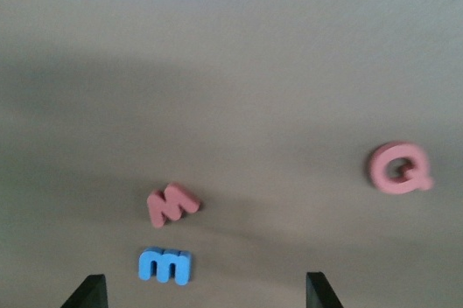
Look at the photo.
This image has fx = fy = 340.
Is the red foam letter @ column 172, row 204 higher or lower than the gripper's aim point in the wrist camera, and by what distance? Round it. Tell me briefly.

Looks like 2 centimeters up.

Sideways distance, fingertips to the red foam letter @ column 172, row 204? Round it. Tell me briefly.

Probably 3 centimeters to the left.

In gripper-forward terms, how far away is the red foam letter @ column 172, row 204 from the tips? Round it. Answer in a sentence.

I'd say 7 centimeters.

